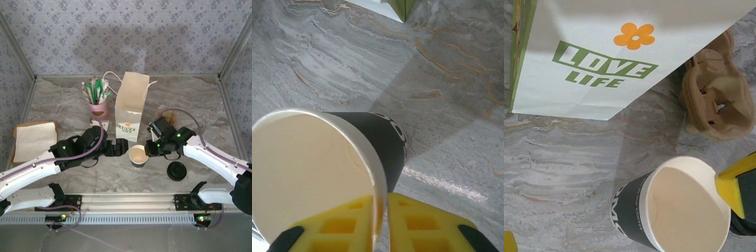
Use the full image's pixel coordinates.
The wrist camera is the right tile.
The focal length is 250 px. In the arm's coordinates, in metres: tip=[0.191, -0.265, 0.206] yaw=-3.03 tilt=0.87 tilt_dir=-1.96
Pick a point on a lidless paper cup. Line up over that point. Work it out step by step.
Lidless paper cup: at (686, 211)
Spot straight below the gripper: (549, 232)
Offset right in the image ≈ 0.130 m
Offset up in the image ≈ 0.021 m
Image right, in the arm's axes = (cos(yaw), sin(yaw)) = (cos(-3.03), sin(-3.03)) = (-0.994, -0.111)
Image up, in the arm's axes = (-sin(yaw), cos(yaw)) = (0.111, -0.994)
Move = offset right × image right + offset up × image up = 0.130 × (-0.994, -0.111) + 0.021 × (0.111, -0.994) = (-0.127, -0.035) m
Target = tip + move = (0.191, -0.265) + (-0.127, -0.035) = (0.064, -0.300) m
Distance to move = √((-0.127)² + (-0.035)²) = 0.132 m
Lined up to begin with (within 0.02 m)? 0.132 ≥ 0.02, so no
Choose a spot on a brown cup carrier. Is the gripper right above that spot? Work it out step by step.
Brown cup carrier: at (718, 98)
Spot straight below the gripper: (549, 232)
Offset right in the image ≈ 0.222 m
Offset up in the image ≈ 0.188 m
Image right, in the arm's axes = (cos(yaw), sin(yaw)) = (cos(-3.03), sin(-3.03)) = (-0.994, -0.111)
Image up, in the arm's axes = (-sin(yaw), cos(yaw)) = (0.111, -0.994)
Move = offset right × image right + offset up × image up = 0.222 × (-0.994, -0.111) + 0.188 × (0.111, -0.994) = (-0.200, -0.212) m
Target = tip + move = (0.191, -0.265) + (-0.200, -0.212) = (-0.009, -0.477) m
Distance to move = √((-0.200)² + (-0.212)²) = 0.291 m
Lined up (within 0.02 m)? 0.291 ≥ 0.02, so no
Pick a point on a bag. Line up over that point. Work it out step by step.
Bag: at (622, 53)
Spot straight below the gripper: (549, 232)
Offset right in the image ≈ 0.011 m
Offset up in the image ≈ 0.116 m
Image right, in the arm's axes = (cos(yaw), sin(yaw)) = (cos(-3.03), sin(-3.03)) = (-0.994, -0.111)
Image up, in the arm's axes = (-sin(yaw), cos(yaw)) = (0.111, -0.994)
Move = offset right × image right + offset up × image up = 0.011 × (-0.994, -0.111) + 0.116 × (0.111, -0.994) = (0.002, -0.117) m
Target = tip + move = (0.191, -0.265) + (0.002, -0.117) = (0.193, -0.382) m
Distance to move = √(0.002² + (-0.117)²) = 0.117 m
Lined up to begin with (within 0.02 m)? 0.117 ≥ 0.02, so no
